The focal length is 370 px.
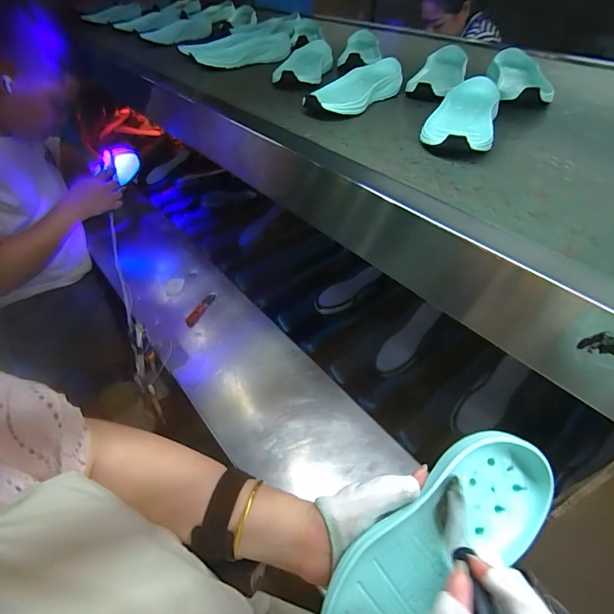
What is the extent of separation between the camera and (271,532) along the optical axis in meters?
0.292

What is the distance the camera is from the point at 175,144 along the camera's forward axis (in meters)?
1.548

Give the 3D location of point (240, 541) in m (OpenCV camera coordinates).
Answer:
(-0.053, 0.188, 0.295)

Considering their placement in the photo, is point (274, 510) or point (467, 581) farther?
point (274, 510)

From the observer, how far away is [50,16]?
1.059 m

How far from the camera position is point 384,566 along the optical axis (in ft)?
0.885

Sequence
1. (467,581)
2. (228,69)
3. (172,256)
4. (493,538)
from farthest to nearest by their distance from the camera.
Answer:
(172,256)
(228,69)
(493,538)
(467,581)

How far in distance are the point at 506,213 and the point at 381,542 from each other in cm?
32.7

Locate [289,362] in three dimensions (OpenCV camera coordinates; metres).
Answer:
(-0.036, 0.113, 0.752)

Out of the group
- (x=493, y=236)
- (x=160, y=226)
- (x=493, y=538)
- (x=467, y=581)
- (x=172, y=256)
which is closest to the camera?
(x=467, y=581)

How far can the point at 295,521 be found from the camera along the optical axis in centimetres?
28.9

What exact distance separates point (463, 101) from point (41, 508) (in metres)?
0.655

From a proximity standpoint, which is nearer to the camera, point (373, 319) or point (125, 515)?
point (125, 515)

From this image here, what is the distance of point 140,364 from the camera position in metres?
0.615

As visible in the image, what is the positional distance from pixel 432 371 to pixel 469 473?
49.4 centimetres

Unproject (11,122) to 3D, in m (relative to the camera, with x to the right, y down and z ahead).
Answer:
(-1.037, -0.650, 1.294)

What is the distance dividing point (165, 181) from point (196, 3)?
632mm

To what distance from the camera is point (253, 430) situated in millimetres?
654

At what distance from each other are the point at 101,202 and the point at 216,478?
0.807 meters

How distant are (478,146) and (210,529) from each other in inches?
19.18

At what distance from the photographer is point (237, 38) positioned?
868mm

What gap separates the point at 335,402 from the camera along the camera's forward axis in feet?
2.252

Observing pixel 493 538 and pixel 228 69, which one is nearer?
pixel 493 538
